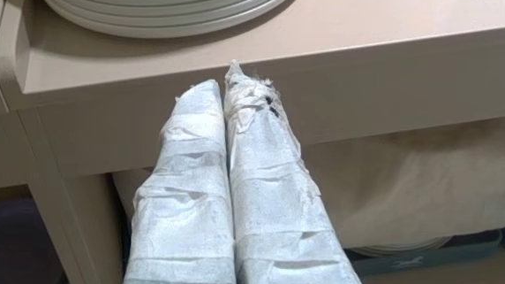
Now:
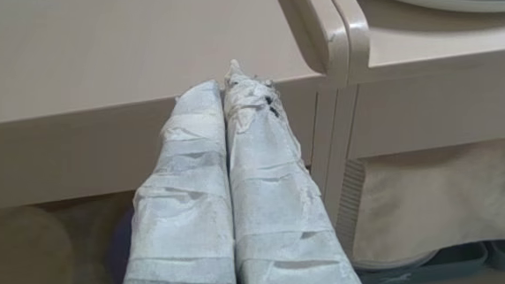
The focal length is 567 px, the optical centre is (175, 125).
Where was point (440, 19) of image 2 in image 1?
[126, 45]
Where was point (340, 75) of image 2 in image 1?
[9, 100]
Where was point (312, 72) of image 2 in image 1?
out of view
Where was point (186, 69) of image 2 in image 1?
out of view
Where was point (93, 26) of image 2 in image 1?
out of view
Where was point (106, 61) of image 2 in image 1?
out of view
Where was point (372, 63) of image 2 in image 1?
[40, 88]
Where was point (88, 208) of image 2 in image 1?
out of view
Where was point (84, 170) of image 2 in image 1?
out of view
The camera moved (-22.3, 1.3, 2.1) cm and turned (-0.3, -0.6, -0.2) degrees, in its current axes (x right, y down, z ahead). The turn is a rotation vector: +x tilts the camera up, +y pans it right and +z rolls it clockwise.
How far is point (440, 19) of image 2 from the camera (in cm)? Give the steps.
Same point in image 1: (126, 45)
Lens distortion: small
Without the rotation = (126, 45) rotated by (0.3, 0.6, 0.2) degrees = (132, 42)
Parallax in x = 132 − 440 = -308 px
Pixels from centre = 132 − 175 = -43 px
Depth = (focal length × move right − pixels from centre × move ahead) / parallax = (567 × (-22.3) − (-43) × 2.1) / (-308) = (-12644.1 − (-90.3)) / (-308) = -12553.8 / (-308) = 40.8 cm
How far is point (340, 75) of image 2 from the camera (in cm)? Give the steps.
Same point in image 1: (9, 100)
Lens distortion: small
Without the rotation = (9, 100) rotated by (0.3, 0.6, 0.2) degrees = (15, 97)
Parallax in x = 15 − 340 = -325 px
Pixels from centre = 15 − 175 = -160 px
Depth = (focal length × move right − pixels from centre × move ahead) / parallax = (567 × (-22.3) − (-160) × 2.1) / (-325) = (-12644.1 − (-336)) / (-325) = -12308.1 / (-325) = 37.9 cm
